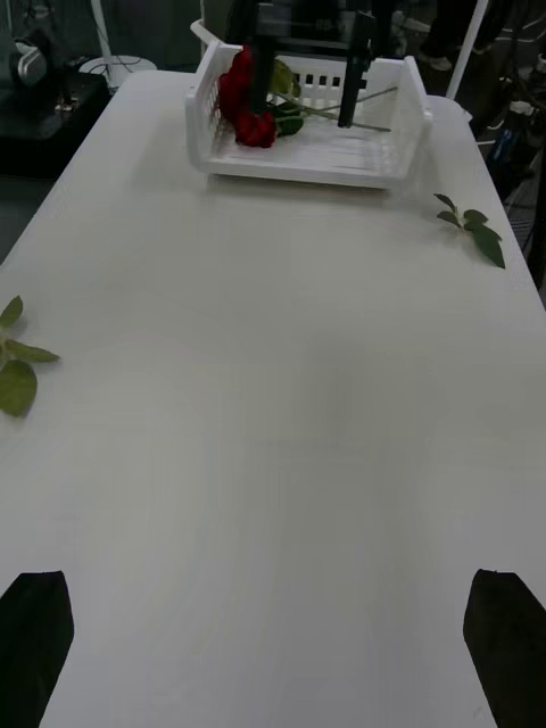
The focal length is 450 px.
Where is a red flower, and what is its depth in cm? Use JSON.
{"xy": [250, 130], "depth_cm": 74.7}
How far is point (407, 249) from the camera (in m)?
0.651
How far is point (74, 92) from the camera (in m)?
2.115
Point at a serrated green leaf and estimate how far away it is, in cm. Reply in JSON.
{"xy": [17, 385], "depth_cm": 47.3}
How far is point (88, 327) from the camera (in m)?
0.532
